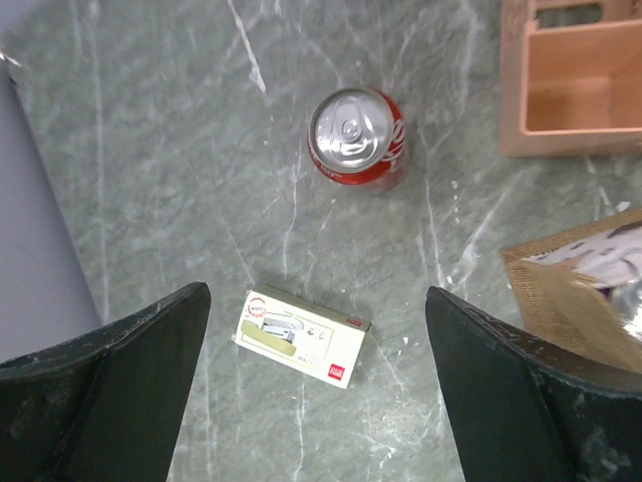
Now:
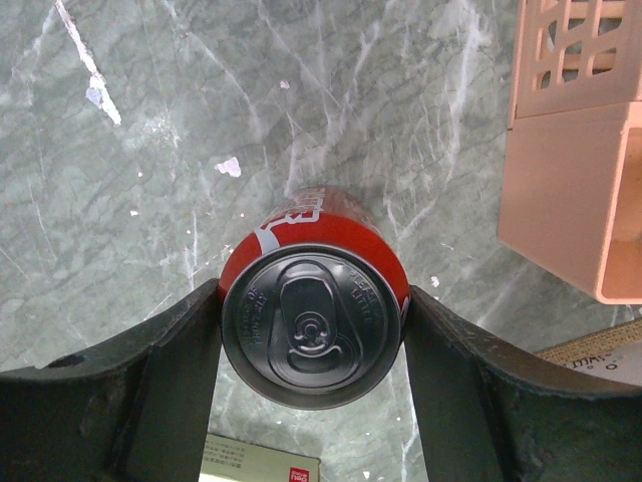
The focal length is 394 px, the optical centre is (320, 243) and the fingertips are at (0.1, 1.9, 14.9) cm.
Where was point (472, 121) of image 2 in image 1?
[476, 76]
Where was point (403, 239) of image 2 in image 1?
[431, 155]
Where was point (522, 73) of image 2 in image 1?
[504, 43]
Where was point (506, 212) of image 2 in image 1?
[500, 131]
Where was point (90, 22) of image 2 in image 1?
[256, 39]
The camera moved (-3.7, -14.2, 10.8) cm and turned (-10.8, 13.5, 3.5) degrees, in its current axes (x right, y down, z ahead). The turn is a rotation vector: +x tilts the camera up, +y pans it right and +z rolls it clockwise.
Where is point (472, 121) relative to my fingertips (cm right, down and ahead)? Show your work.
Same point in image 1: (476, 76)
Lens distortion: small
Without the rotation = (476, 76) rotated by (10.8, -13.5, -3.5) degrees = (373, -13)
Shift in y = -13 - 121 = -134 px
Pixels from centre = -13 - 243 = -256 px
Depth = (focal length × move down - pixels from centre × move ahead) / shift = (394 × (-14.2) - (-256) × 10.8) / (-134) = (-5594.8 - (-2764.8)) / (-134) = -2830 / (-134) = 21.1 cm
Right of the camera ≈ 8.3 cm
Down from the camera ≈ -6.6 cm
Offset = (right, down, depth) - fingertips = (8.3, -6.6, 21.1) - (0.1, 1.9, 14.9) = (8.2, -8.5, 6.2) cm
Between the fingers? no
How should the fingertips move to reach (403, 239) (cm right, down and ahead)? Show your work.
Same point in image 1: (431, 155)
Lens distortion: small
Without the rotation = (431, 155) rotated by (10.8, -13.5, -3.5) degrees = (331, 73)
Shift in y = 73 - 239 = -166 px
Pixels from centre = 73 - 243 = -170 px
Depth = (focal length × move down - pixels from centre × move ahead) / shift = (394 × (-14.2) - (-170) × 10.8) / (-166) = (-5594.8 - (-1836)) / (-166) = -3758.8 / (-166) = 22.6 cm
Right of the camera = (x - centre x) × depth / focal length = (403 - 320) × 22.6 / 394 = 4.8 cm
Down from the camera = (y - centre y) × depth / focal length = (239 - 243) × 22.6 / 394 = -0.2 cm
Offset = (right, down, depth) - fingertips = (4.8, -0.2, 22.6) - (0.1, 1.9, 14.9) = (4.7, -2.1, 7.7) cm
Between the fingers? no
